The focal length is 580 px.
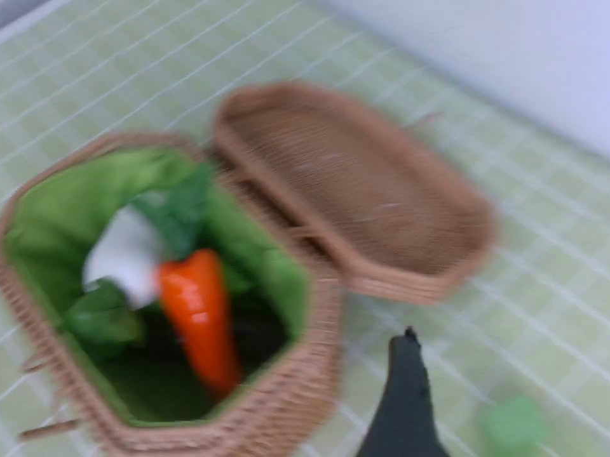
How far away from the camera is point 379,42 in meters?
0.744

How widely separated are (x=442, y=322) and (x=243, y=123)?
0.930 ft

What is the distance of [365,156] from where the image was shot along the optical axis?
0.592m

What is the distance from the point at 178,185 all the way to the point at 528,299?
1.037ft

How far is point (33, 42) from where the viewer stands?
841mm

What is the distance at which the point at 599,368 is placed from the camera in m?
0.458

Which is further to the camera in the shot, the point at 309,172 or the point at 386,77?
the point at 386,77

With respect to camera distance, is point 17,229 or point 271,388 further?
point 17,229

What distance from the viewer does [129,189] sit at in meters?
0.487

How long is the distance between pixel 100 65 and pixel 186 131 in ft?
0.645

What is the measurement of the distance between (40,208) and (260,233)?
0.577ft

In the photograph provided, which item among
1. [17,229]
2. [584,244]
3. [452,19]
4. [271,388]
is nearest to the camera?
[271,388]

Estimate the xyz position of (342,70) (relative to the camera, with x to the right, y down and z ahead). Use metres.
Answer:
(0.046, -0.197, 0.720)

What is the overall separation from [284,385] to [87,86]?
55.5 cm

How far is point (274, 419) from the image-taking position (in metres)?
0.376

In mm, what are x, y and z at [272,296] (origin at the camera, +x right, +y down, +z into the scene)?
(-26, 55, 464)

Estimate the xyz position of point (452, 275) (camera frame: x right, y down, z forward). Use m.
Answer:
(0.120, 0.039, 0.464)

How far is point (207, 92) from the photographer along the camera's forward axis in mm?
726

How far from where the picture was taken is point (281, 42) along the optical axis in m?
0.768

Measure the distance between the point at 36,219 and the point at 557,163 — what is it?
1.619 feet

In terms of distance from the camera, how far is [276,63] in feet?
2.440

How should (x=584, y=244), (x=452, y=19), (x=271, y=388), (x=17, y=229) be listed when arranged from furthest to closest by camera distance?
(x=452, y=19)
(x=584, y=244)
(x=17, y=229)
(x=271, y=388)

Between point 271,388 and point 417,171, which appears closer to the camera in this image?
point 271,388
